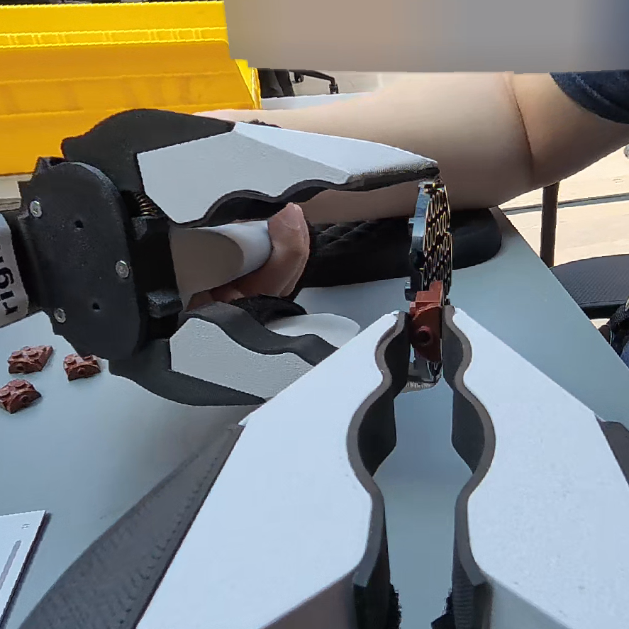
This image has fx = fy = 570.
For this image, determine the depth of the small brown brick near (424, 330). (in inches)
5.6 inches.

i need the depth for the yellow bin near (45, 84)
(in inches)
Its depth is about 21.4 inches.

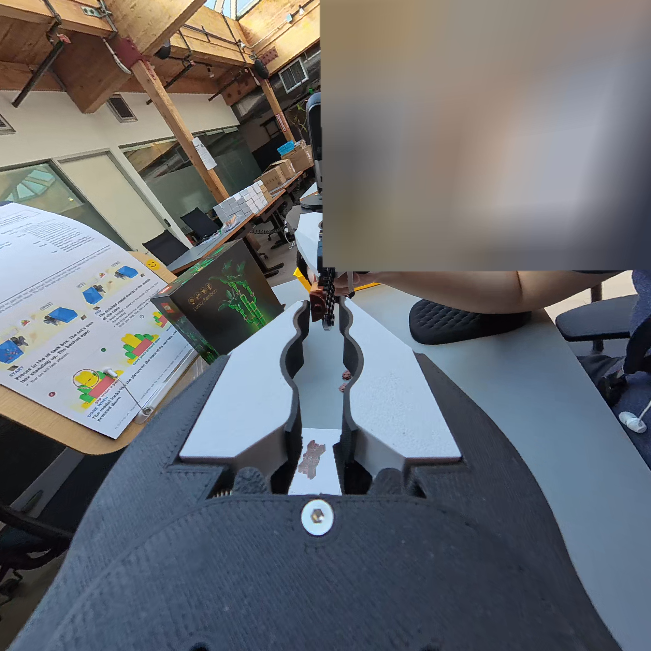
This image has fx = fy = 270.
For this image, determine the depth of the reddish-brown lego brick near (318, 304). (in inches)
5.8 inches.

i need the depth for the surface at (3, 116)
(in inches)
Its depth is about 130.3 inches.

